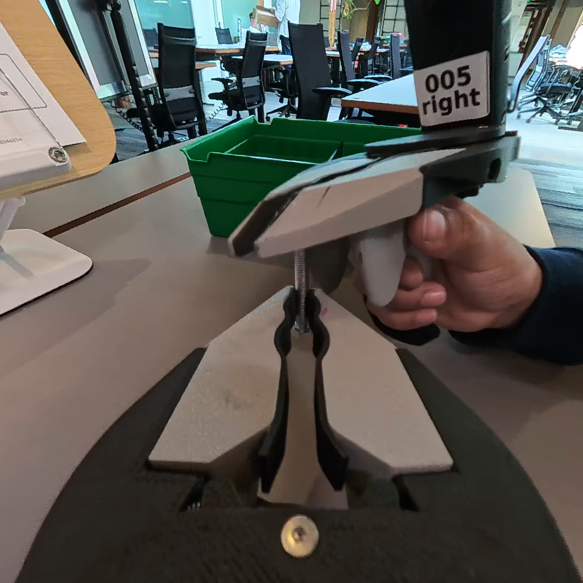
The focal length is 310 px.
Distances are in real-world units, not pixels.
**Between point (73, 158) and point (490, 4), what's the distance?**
0.311 metres

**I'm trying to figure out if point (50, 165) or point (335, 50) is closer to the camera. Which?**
point (50, 165)

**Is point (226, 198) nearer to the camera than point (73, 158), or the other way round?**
point (73, 158)

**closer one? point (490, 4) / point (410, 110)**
point (490, 4)

